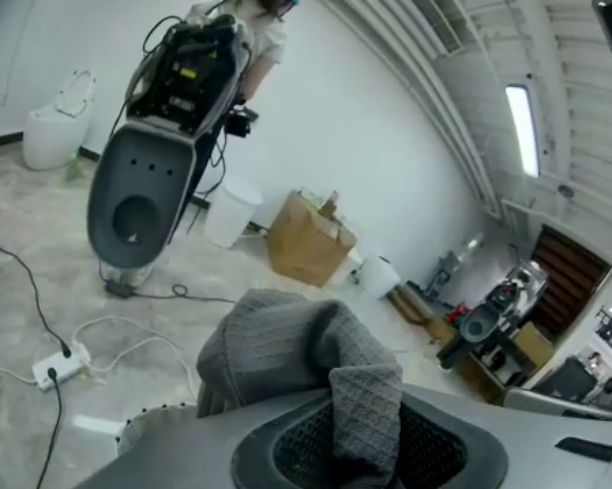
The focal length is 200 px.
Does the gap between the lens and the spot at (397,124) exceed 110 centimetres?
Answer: Yes.
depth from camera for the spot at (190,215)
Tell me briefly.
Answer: Roughly 192 centimetres.
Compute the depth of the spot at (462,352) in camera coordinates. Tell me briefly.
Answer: 167 centimetres or so.
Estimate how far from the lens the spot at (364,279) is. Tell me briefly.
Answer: The depth is 282 centimetres.
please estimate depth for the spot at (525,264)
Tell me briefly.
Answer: It's 197 centimetres away.
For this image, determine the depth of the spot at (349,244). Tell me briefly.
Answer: Depth: 192 centimetres.
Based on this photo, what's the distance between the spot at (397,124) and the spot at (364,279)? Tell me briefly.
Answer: It comes to 210 centimetres.
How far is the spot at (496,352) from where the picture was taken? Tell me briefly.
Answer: Estimated at 160 centimetres.
